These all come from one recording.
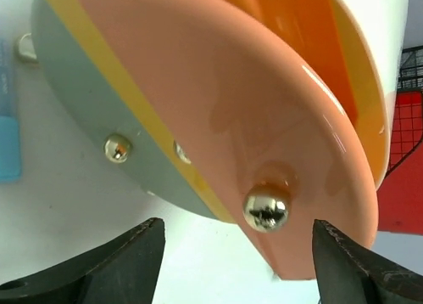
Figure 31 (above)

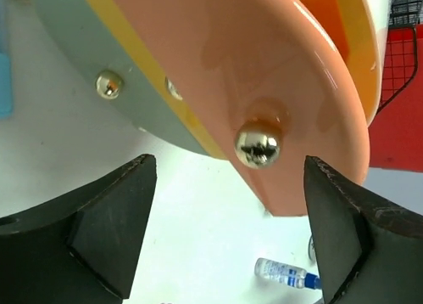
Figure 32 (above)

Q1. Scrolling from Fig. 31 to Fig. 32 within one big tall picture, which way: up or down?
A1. Down.

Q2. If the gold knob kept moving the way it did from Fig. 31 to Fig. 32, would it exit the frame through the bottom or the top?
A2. The top.

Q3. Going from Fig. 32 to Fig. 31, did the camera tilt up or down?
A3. Up.

